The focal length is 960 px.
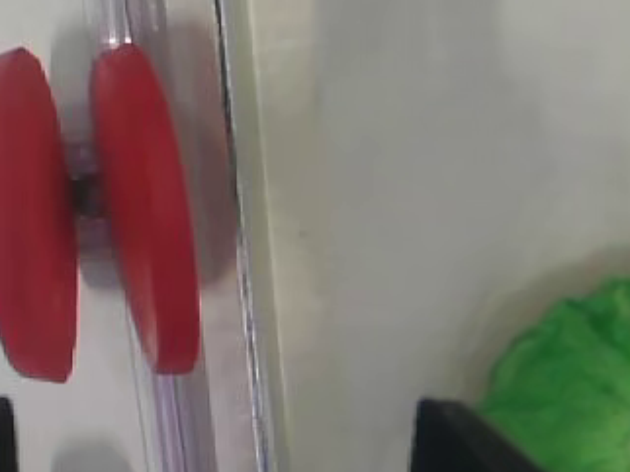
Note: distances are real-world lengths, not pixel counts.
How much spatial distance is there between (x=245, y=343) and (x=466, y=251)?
0.232ft

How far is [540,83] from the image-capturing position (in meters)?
0.28

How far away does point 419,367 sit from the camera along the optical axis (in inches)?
11.71

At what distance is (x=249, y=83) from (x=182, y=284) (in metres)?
0.09

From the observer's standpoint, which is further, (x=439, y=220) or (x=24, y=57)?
(x=439, y=220)

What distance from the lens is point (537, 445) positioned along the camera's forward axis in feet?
0.93

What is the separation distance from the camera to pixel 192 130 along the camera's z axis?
0.889 ft

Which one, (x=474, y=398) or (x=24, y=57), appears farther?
(x=474, y=398)

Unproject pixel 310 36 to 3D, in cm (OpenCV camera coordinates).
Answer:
(-0.1, -5.6, 26.9)

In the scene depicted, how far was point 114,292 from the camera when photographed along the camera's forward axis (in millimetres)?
283

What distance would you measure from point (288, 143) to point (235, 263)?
38 millimetres

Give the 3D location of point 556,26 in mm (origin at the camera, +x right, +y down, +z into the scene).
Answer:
(66, -58, 275)

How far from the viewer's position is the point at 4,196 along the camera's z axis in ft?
0.63

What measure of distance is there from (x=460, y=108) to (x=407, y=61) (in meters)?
0.02

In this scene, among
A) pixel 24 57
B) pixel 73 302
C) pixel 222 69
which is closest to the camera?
pixel 24 57

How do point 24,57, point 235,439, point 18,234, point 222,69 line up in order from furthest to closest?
point 235,439 > point 222,69 > point 24,57 > point 18,234

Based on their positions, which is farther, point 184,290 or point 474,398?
point 474,398

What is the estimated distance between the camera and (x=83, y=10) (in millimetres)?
261

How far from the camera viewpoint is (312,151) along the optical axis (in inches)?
10.93

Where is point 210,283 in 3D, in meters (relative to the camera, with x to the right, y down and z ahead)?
(-0.031, 0.014, 0.282)

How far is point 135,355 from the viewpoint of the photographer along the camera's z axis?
288 mm

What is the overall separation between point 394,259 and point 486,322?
3.4 cm

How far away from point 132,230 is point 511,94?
0.12m
